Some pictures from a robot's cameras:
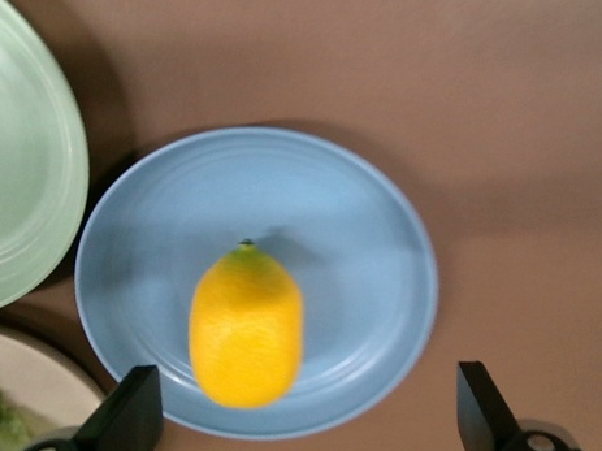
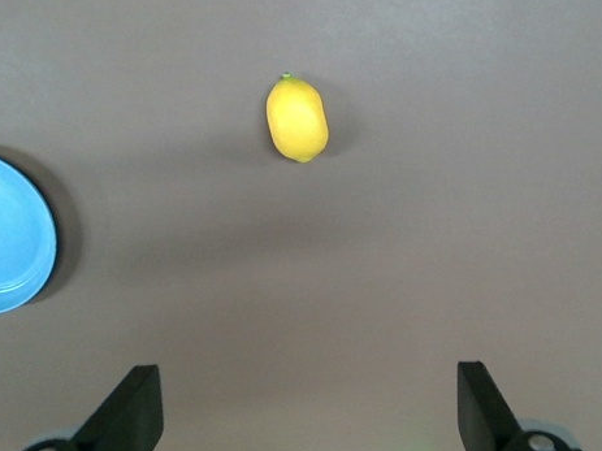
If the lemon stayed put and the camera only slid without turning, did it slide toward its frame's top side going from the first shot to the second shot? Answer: no
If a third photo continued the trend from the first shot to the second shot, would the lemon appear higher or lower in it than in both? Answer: higher
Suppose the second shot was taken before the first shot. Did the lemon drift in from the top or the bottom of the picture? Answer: the top
